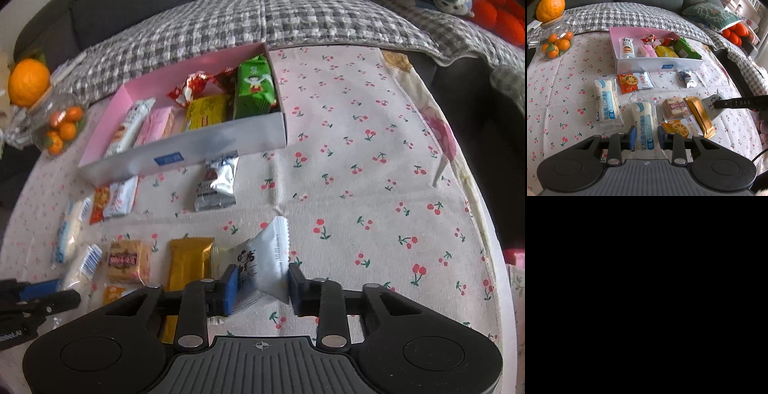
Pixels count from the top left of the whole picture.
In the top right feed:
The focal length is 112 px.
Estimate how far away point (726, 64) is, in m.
0.594
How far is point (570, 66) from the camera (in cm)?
23.6
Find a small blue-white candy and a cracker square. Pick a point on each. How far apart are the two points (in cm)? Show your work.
Small blue-white candy: at (687, 77), depth ≈ 26.6 cm
Cracker square: at (673, 109), depth ≈ 19.5 cm
Offset in the image plane ≈ 9.3 cm
Depth offset = 26.6 − 19.5 = 7.1 cm
Distance = √(offset in the image plane² + depth offset²) = √(9.3² + 7.1²) = 11.7 cm
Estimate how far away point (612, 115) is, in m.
0.176
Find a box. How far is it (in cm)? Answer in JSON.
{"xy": [659, 65], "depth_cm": 25.6}
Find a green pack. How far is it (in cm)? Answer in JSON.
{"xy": [686, 49], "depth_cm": 29.1}
